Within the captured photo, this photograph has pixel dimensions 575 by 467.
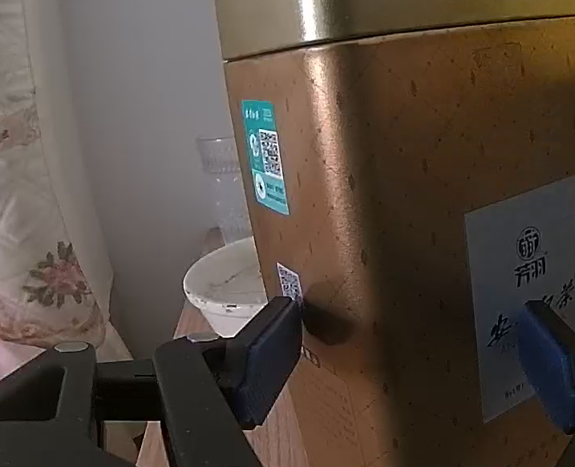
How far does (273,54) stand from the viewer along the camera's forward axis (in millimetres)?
132

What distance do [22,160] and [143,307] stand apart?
0.21 meters

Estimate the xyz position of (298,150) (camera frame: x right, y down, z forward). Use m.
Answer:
(0.002, -0.018, 0.132)

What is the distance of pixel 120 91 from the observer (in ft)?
1.78

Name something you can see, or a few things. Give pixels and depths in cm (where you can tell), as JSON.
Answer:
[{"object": "clear glass", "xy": [222, 183]}, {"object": "white bowl", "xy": [226, 283], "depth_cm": 38.8}, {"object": "gold tea tin", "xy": [423, 143], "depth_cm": 12.7}]

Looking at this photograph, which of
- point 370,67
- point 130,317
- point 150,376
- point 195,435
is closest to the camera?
point 195,435

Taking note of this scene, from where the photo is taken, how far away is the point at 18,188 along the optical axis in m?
0.44

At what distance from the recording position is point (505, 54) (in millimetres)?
128

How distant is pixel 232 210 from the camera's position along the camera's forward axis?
479 mm

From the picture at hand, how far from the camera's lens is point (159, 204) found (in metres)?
0.57

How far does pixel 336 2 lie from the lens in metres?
0.12

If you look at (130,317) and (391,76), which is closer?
(391,76)

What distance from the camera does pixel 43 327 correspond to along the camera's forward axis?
1.531 feet

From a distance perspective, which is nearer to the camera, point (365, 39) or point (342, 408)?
point (365, 39)

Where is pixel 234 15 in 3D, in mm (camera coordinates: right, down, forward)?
(-14, -53, 141)

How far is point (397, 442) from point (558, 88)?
9.8 centimetres

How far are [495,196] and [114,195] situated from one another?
0.48 m

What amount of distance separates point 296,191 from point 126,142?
45.2cm
